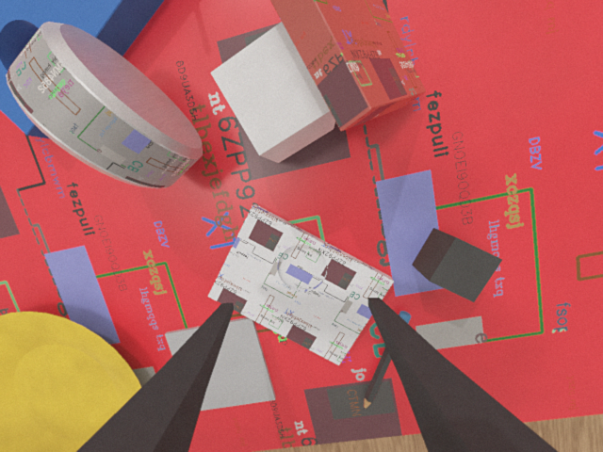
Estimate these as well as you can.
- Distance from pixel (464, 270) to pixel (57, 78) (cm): 22.4
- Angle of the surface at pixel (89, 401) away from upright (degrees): 90
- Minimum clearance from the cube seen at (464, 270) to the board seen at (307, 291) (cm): 1.8
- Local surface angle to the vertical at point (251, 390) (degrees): 90
